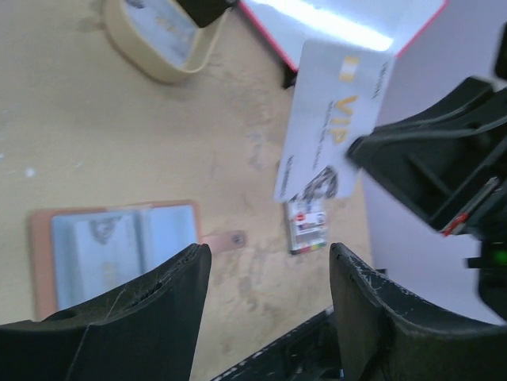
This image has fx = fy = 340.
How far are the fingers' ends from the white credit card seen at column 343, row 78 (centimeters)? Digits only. 9.1
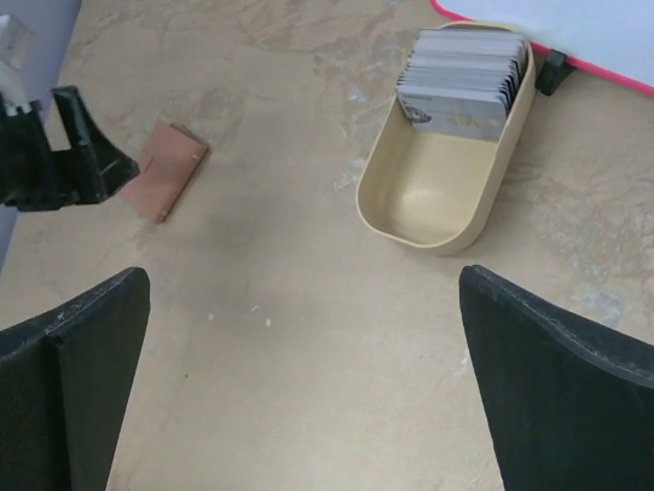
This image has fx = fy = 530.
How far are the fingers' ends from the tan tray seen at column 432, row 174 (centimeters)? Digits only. 32.4
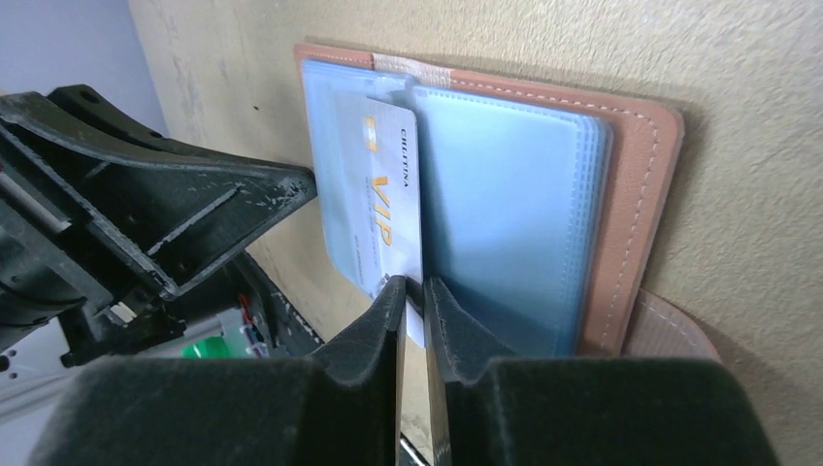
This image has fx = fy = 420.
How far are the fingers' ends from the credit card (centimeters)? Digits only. 5.5
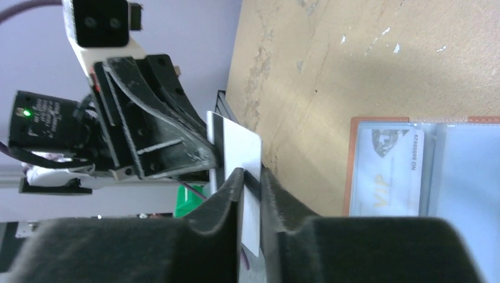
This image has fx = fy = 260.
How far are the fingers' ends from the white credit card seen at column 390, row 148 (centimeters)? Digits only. 11.5
